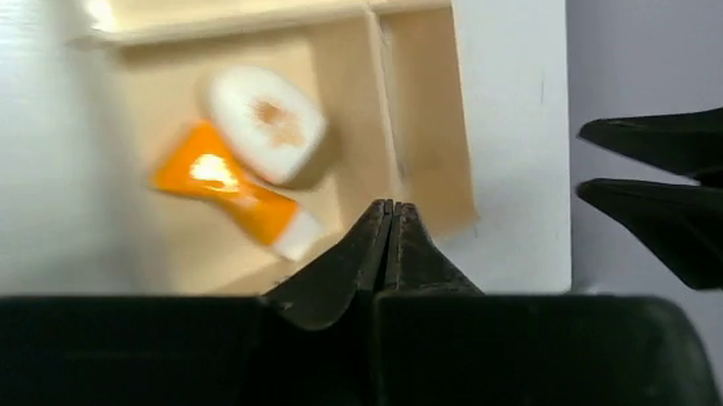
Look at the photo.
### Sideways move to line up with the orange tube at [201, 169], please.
116 mm to the left or so.

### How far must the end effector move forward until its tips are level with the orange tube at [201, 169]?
Around 98 mm to go.

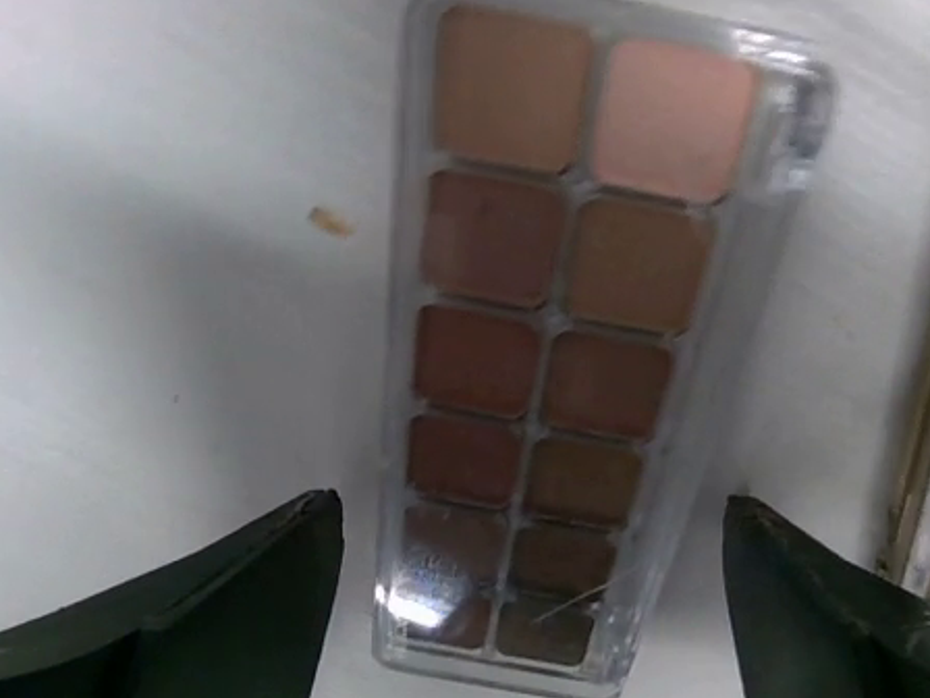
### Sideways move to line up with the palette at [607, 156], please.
12 mm to the right or so.

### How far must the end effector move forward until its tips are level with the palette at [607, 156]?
Around 17 mm to go.

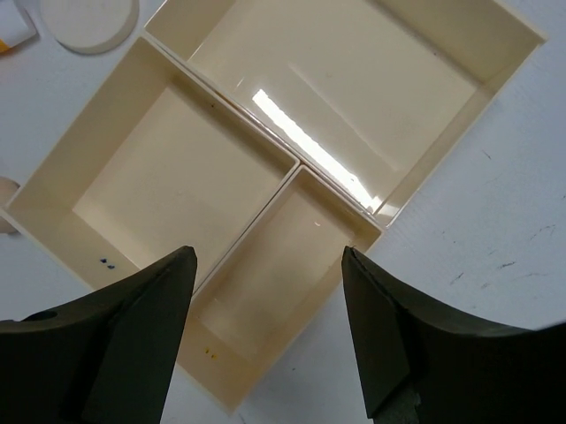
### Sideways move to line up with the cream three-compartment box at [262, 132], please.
9 mm to the left or so.

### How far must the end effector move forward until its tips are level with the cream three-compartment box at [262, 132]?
Around 114 mm to go.

